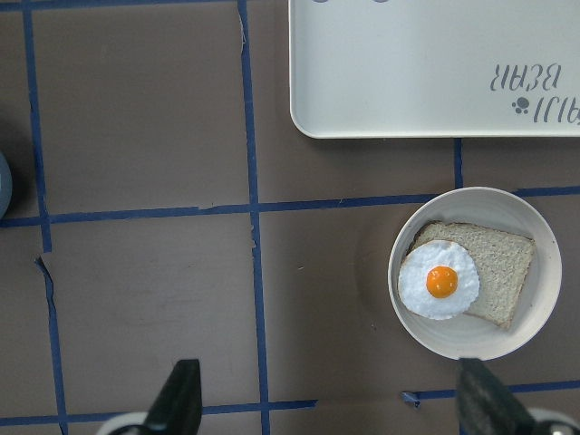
Query: Guess how far the plate seen at [466, 335] is from the lens. Round it. Answer in a sentence.
Result: The z-distance from the camera to the plate seen at [466, 335] is 50 cm.
Query: gripper has to go left to reach the bread seen at [502, 254]?
Result: No
Query: how far do the fingers have to go forward to get to the bread seen at [502, 254]
Round it. Answer in a sentence.
Result: Along the tool axis, the bread seen at [502, 254] sits beyond the tool tip by 32 cm.
Query: So is the plate seen at [466, 335] left of the fingers, or right of them? Answer in a sentence.
Result: With respect to the fingers, the plate seen at [466, 335] is located on the right.
